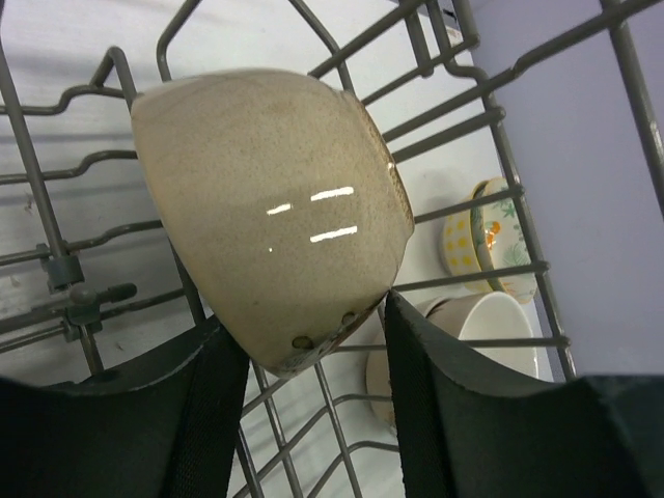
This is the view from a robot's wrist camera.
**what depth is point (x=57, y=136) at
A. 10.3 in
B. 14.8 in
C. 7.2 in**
C

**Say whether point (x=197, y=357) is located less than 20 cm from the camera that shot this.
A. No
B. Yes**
B

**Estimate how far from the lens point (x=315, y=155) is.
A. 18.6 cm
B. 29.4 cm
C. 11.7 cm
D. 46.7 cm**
C

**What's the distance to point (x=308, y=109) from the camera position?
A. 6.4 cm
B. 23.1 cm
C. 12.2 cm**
C

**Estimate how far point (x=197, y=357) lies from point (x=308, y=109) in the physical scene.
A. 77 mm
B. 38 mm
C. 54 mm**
A

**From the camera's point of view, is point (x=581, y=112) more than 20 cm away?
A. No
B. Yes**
B

